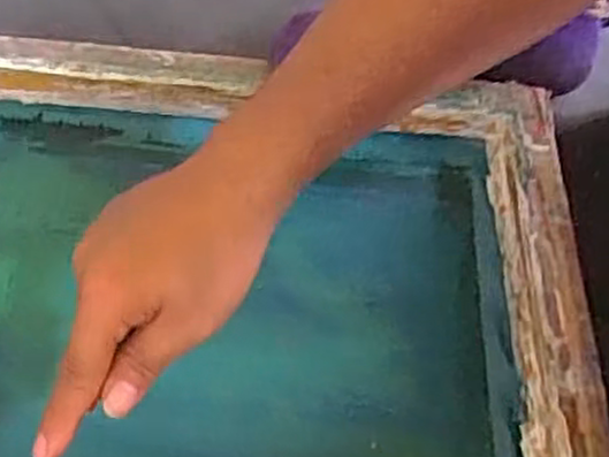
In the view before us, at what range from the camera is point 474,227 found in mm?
577

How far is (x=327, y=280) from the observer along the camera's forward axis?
539 millimetres

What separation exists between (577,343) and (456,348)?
6.3 cm

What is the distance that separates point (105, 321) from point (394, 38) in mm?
179

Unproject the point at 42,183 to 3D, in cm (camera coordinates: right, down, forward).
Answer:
(-17.6, -3.2, 53.0)

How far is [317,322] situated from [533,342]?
121mm

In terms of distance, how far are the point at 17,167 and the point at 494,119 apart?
0.319 m

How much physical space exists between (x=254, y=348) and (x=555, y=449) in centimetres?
16.9

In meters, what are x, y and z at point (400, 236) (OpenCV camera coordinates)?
(0.057, 0.006, 0.564)

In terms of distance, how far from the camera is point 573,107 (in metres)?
0.652

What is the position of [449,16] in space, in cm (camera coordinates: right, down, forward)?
(5.7, -9.0, 38.6)

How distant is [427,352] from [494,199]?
12.5 centimetres

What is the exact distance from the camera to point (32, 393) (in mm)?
453

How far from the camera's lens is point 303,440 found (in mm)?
484

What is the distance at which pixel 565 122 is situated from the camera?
2.147 ft

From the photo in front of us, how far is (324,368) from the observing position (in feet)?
1.656

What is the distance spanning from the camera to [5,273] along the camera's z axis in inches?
19.26

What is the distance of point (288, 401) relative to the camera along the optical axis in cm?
49.2
